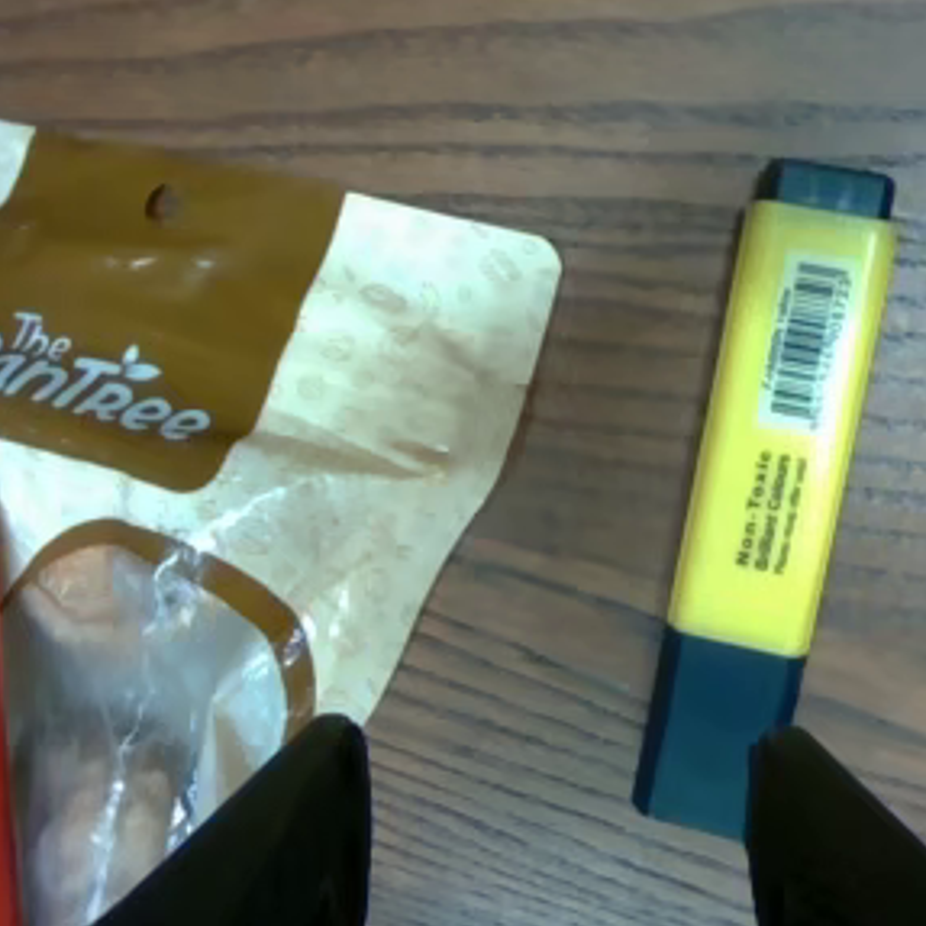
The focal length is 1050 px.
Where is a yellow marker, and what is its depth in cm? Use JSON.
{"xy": [817, 224], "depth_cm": 17.3}
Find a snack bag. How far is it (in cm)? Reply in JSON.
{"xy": [237, 337], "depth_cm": 19.3}
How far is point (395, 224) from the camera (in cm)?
19.8
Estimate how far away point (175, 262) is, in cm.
19.9
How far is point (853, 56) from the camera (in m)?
0.19
